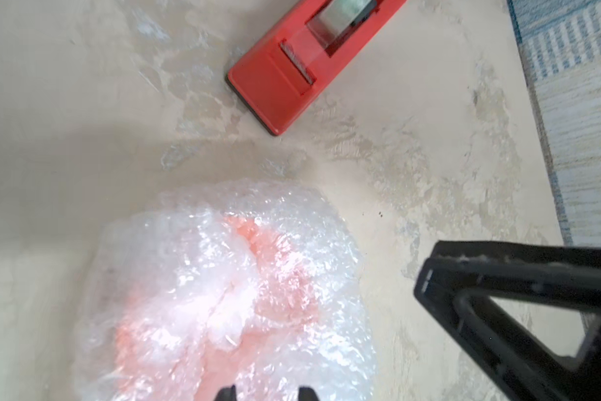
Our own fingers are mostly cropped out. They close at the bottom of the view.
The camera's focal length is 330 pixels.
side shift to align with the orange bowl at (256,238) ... 0.009 m left.
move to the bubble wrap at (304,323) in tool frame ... 0.018 m right, 0.060 m down and 0.073 m forward.
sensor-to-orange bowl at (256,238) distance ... 0.185 m.
